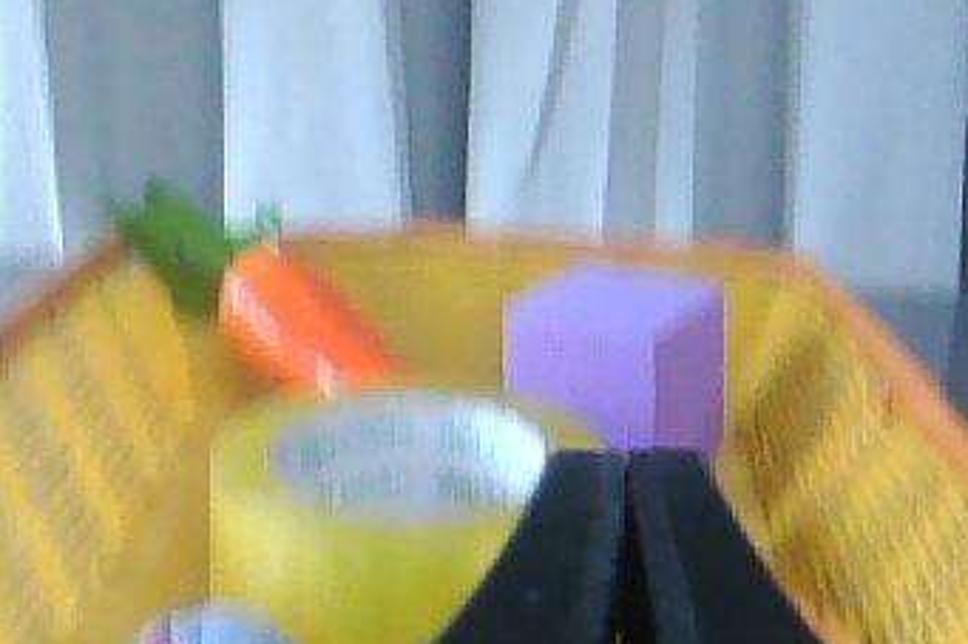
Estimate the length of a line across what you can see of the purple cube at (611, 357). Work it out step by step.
Real size ≈ 7.9 cm
Endpoints: (507, 350), (722, 365)
Size in the image = √((722 - 507)² + (365 - 350)²) = 216 px
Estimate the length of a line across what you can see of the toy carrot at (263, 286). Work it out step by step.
Real size ≈ 3.5 cm
Endpoints: (223, 325), (295, 257)
Size in the image = √((295 - 223)² + (325 - 257)²) = 99 px
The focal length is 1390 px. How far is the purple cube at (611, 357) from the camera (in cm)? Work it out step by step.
Distance = focal length · real size / size in the image = 1390 · 7.9 / 216 = 50.8 cm
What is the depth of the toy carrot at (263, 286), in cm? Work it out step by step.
Distance = focal length · real size / size in the image = 1390 · 3.5 / 99 = 49.1 cm
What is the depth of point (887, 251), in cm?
77.7
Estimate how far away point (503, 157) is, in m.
0.758
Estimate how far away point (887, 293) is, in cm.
76.3
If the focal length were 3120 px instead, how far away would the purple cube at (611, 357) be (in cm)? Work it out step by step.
Distance = focal length · real size / size in the image = 3120 · 7.9 / 216 = 114.1 cm
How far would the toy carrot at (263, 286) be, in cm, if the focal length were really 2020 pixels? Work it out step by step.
Distance = focal length · real size / size in the image = 2020 · 3.5 / 99 = 71.4 cm
